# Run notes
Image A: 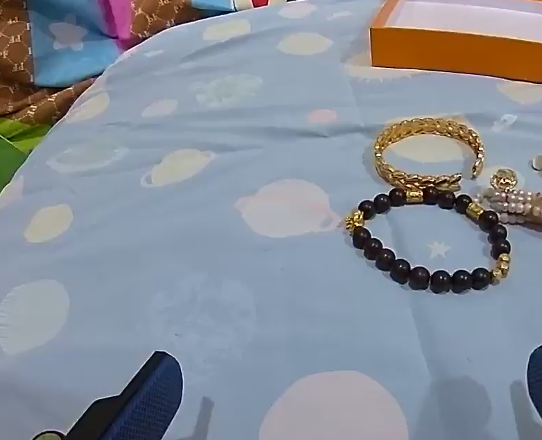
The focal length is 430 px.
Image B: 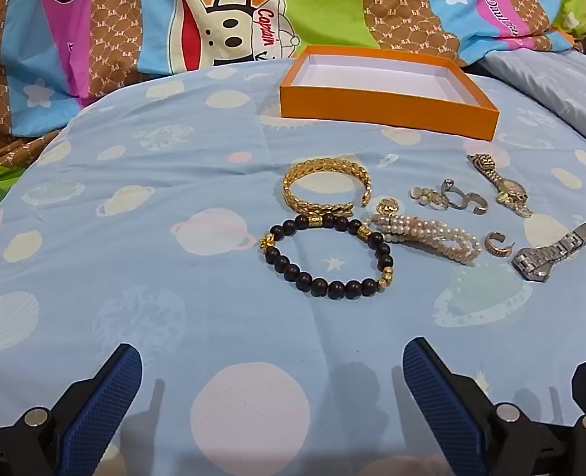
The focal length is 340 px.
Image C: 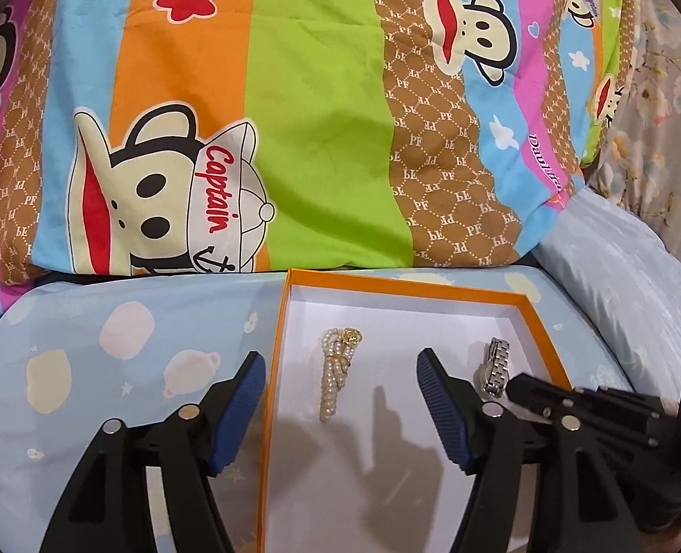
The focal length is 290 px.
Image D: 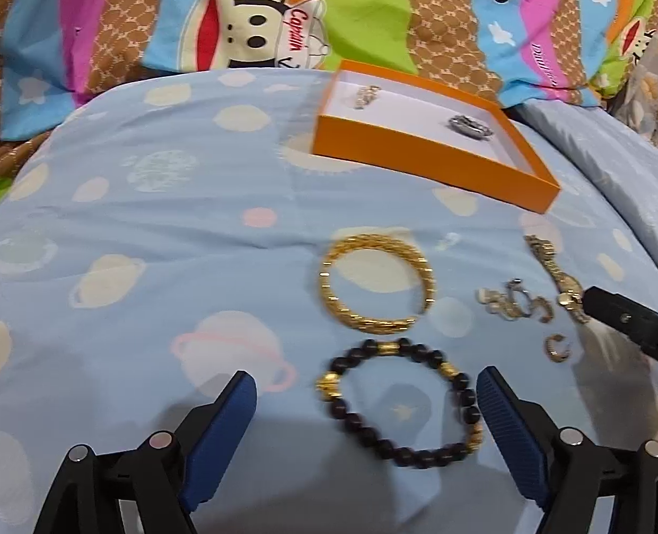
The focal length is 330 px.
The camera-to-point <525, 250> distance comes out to 202 millimeters.
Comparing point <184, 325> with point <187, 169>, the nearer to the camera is point <184, 325>.
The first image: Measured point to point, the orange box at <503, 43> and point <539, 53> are 27 millimeters apart.
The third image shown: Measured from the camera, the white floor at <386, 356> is 190 millimeters away.
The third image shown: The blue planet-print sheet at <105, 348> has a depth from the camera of 145 millimeters.
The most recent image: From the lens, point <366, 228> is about 188 millimeters away.
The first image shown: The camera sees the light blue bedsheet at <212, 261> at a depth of 189 millimeters.
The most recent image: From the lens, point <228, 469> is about 99 millimeters away.
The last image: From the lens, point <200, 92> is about 287 millimeters away.
